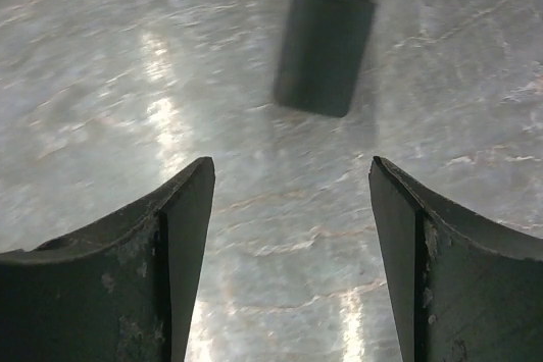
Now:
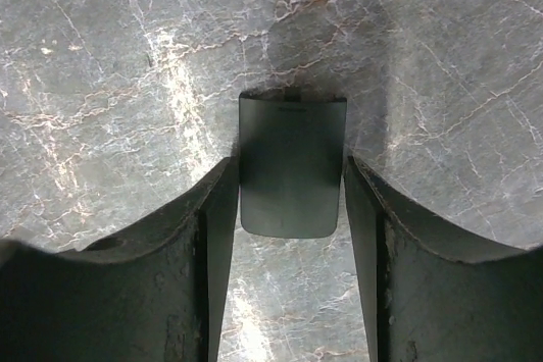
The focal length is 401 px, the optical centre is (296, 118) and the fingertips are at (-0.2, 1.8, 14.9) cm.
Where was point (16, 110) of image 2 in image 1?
out of view
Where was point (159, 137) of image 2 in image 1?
[215, 14]
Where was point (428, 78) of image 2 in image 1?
out of view
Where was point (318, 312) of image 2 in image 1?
[318, 192]
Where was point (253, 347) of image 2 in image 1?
[258, 221]
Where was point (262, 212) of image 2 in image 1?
[293, 90]
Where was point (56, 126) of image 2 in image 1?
out of view
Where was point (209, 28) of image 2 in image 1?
out of view
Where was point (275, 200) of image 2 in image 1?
[306, 81]
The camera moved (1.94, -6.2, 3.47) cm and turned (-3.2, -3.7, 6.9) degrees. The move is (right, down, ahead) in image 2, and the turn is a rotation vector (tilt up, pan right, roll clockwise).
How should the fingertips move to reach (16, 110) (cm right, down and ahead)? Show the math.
Same point in image 1: out of view, so can't triangulate
Depth ≈ 15.0 cm
Right of the camera = (x - centre x) * depth / focal length = (16 - 296) * 15.0 / 401 = -10.5 cm
Down from the camera = (y - centre y) * depth / focal length = (110 - 118) * 15.0 / 401 = -0.3 cm
From the fingertips = (right, down, depth) - fingertips = (-10.5, -0.3, 15.0) - (-0.2, 1.8, 14.9) = (-10.3, -2.1, 0.1) cm
Is that point where the fingertips would close? no
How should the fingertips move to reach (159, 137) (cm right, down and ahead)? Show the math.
Same point in image 1: (215, 14)
Lens distortion: small
With the camera's turn undone = (215, 14) rotated by (3.2, 3.7, -6.9) degrees = (227, 0)
Shift in y = 0 - 137 = -137 px
Pixels from centre = 0 - 118 = -118 px
Depth = (focal length * move down - pixels from centre * move ahead) / shift = (401 * (-6.2) - (-118) * 3.47) / (-137) = (-2486.2 - (-409.46)) / (-137) = -2076.74 / (-137) = 15.2 cm
Right of the camera = (x - centre x) * depth / focal length = (159 - 296) * 15.2 / 401 = -5.2 cm
Down from the camera = (y - centre y) * depth / focal length = (137 - 118) * 15.2 / 401 = 0.7 cm
From the fingertips = (right, down, depth) - fingertips = (-5.2, 0.7, 15.2) - (-0.2, 1.8, 14.9) = (-5.0, -1.1, 0.3) cm
Is that point where the fingertips would close? maybe
